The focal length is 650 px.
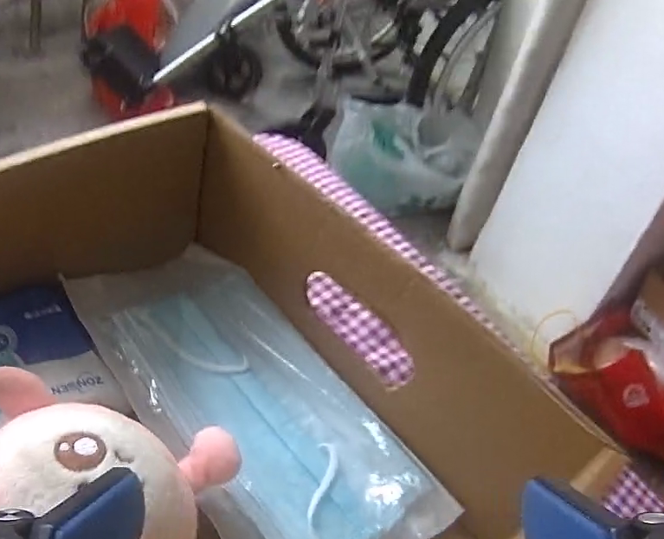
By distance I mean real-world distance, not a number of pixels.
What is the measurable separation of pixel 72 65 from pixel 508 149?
1111mm

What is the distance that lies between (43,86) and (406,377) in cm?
142.8

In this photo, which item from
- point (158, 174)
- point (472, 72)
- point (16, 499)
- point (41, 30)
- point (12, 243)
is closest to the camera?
point (16, 499)

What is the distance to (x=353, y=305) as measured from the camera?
0.332m

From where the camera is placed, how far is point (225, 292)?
1.213 ft

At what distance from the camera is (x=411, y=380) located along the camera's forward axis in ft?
1.035

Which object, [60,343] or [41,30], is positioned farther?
[41,30]

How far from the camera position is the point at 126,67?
0.945 metres

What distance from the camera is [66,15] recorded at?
1530 millimetres

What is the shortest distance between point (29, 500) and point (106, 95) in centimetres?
133.2

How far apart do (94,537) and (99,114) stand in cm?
141.9

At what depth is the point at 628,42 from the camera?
2.807ft

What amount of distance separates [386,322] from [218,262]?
120 millimetres

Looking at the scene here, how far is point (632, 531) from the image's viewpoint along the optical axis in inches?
3.72

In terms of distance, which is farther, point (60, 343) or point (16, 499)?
point (60, 343)

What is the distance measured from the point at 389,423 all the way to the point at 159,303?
0.141 m

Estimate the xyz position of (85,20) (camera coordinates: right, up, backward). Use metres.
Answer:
(-0.654, 0.678, -1.565)

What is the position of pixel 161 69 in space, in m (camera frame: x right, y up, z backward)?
(-0.281, 0.336, -1.021)

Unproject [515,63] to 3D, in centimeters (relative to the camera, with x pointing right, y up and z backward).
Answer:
(30.2, 34.7, -101.6)

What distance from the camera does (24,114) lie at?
1328mm

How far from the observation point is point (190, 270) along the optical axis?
37.8 cm

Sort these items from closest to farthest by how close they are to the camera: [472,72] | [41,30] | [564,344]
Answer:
[564,344], [472,72], [41,30]
